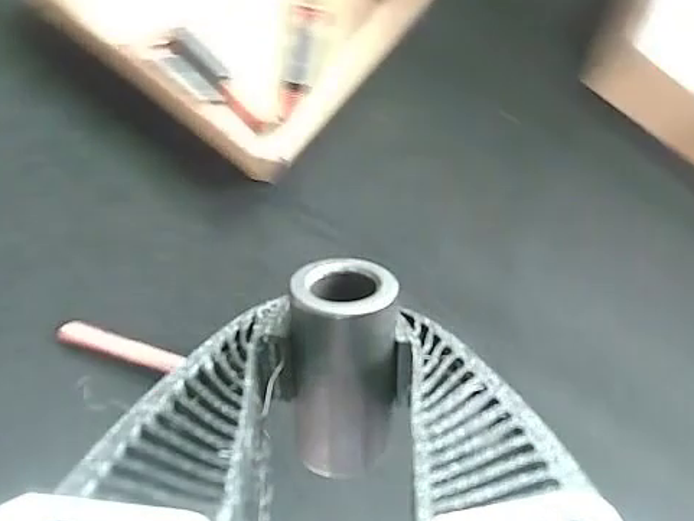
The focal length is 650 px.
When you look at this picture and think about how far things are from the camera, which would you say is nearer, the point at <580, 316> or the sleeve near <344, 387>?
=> the sleeve near <344, 387>
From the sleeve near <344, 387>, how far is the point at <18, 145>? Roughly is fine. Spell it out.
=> twenty-nine centimetres
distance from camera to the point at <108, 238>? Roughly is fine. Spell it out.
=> thirty-four centimetres
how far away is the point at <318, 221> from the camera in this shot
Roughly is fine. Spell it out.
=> thirty-seven centimetres
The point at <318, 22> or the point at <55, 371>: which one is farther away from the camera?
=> the point at <318, 22>
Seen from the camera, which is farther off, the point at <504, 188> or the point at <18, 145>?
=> the point at <504, 188>
